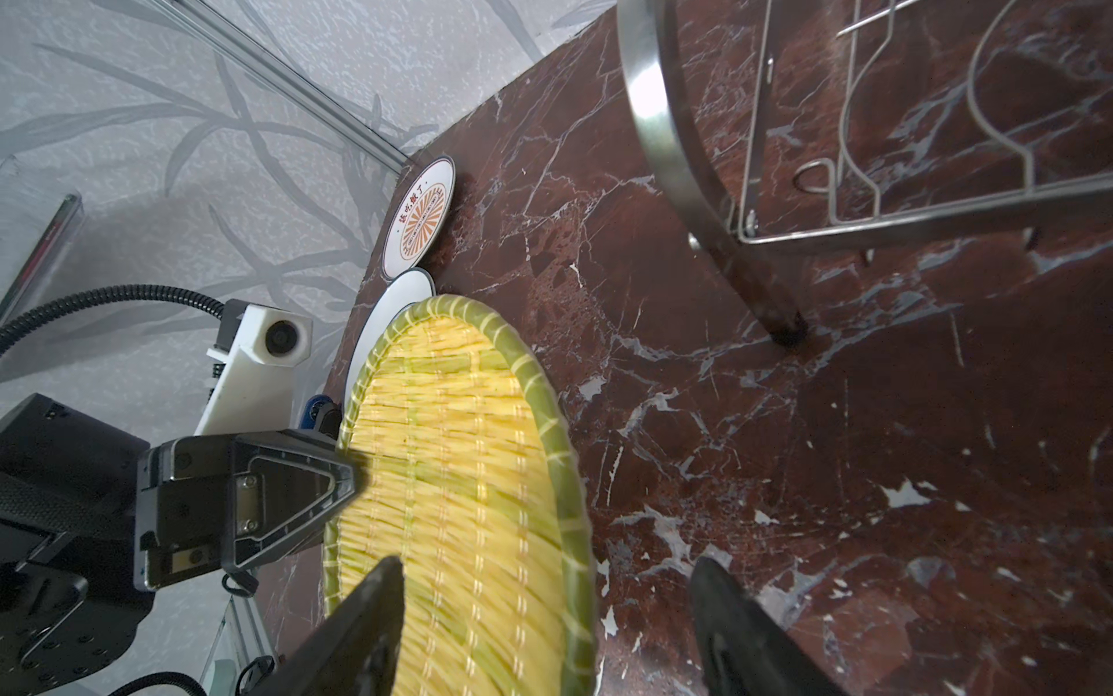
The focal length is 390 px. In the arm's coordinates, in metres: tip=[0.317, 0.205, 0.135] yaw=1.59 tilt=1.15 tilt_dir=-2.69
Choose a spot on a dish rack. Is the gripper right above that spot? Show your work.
Dish rack: at (744, 242)
Where the gripper would land: (729, 577)
Gap right in the image ≈ 0.057 m
Gap up in the image ≈ 0.090 m
Image right, in the arm's axes = (cos(yaw), sin(yaw)) = (cos(1.59), sin(1.59)) = (-0.019, 1.000)
Image up, in the arm's axes = (-sin(yaw), cos(yaw)) = (-1.000, -0.019)
Move = gap right * image right + gap up * image up = 0.057 * (-0.019, 1.000) + 0.090 * (-1.000, -0.019) = (-0.091, 0.055) m
Goal = tip + move = (0.317, 0.205) + (-0.091, 0.055) = (0.226, 0.260) m
Length of the move = sqrt((-0.091)^2 + 0.055^2) = 0.106 m
Lined up (within 0.02 m)? 0.106 >= 0.02, so no
